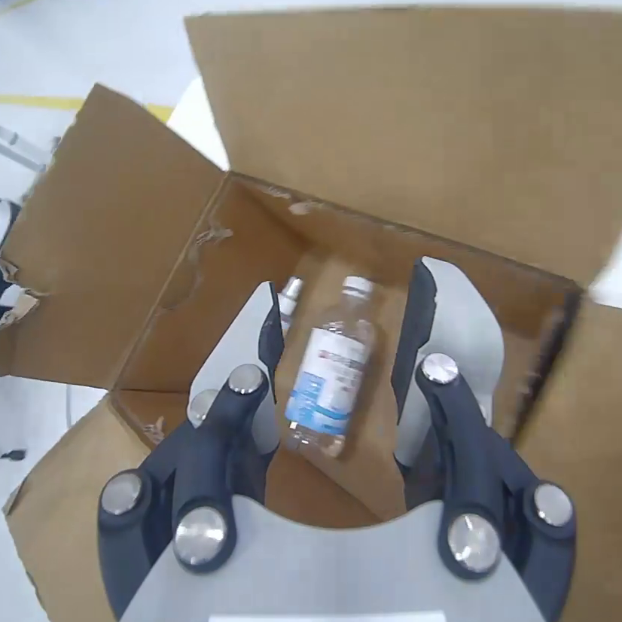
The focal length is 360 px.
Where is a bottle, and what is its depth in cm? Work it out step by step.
Position in the image: (320, 405)
Opposite edges: (309, 445), (358, 276)
Span in the image = sqrt((358 - 309)^2 + (445 - 276)^2) = 176 px
Real span ≈ 17.8 cm
Distance from the camera = focal length * real span / span in the image = 360 * 17.8 / 176 = 36.4 cm
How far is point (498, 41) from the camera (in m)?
0.143
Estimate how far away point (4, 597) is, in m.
1.383
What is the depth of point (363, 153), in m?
0.222
